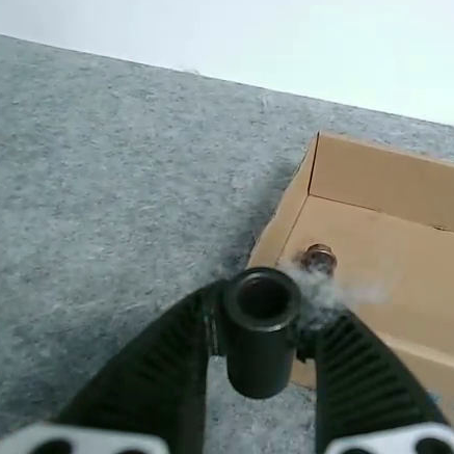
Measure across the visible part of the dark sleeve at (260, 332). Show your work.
True size ~ 2.2 cm
Edges: (206, 327), (297, 336)
Apparent size = sqrt((297 - 206)**2 + (336 - 327)**2) = 91 px
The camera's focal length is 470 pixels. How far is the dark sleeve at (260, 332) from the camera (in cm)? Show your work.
Distance from the camera = focal length * true size / apparent size = 470 * 2.2 / 91 = 11.4 cm
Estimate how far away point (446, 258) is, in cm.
30.3
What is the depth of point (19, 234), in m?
0.279
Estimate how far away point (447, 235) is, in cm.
32.2
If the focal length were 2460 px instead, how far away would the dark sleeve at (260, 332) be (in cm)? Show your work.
Distance from the camera = focal length * true size / apparent size = 2460 * 2.2 / 91 = 59.5 cm
